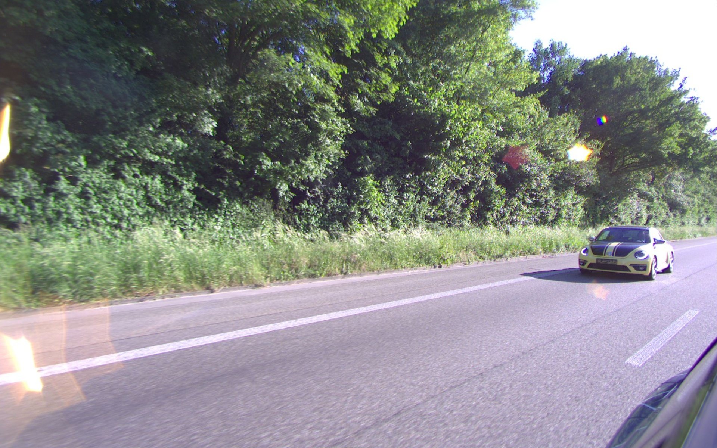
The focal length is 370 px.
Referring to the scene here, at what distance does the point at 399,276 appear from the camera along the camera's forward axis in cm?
999

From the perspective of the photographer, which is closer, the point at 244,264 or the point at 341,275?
the point at 244,264

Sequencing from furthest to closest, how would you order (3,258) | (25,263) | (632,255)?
(632,255) > (3,258) > (25,263)

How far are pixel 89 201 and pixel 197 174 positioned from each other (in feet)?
10.4

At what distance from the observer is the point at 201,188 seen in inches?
468

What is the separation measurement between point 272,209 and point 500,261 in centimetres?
873

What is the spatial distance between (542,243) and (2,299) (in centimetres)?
1889

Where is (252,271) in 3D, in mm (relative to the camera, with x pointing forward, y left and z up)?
(8391, 2295, -1127)

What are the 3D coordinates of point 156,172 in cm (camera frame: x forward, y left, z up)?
(1108, 589, 135)

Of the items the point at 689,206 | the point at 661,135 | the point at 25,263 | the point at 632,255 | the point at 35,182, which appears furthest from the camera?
the point at 689,206

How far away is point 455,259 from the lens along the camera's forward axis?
13.3 metres

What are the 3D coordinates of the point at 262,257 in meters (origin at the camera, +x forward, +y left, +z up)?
(8.97, 2.20, -0.88)

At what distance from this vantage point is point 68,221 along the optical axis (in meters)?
8.82

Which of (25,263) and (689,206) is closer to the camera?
(25,263)

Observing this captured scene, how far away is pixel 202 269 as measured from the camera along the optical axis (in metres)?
7.73

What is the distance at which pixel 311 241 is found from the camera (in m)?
10.5

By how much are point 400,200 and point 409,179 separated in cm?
137

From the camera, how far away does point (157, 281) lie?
708 cm

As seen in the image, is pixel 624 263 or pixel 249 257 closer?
pixel 249 257

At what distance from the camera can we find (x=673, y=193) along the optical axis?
52.8 m

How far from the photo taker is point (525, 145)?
77.8ft

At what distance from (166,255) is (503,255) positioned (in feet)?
42.4

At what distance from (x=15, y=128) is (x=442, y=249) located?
478 inches
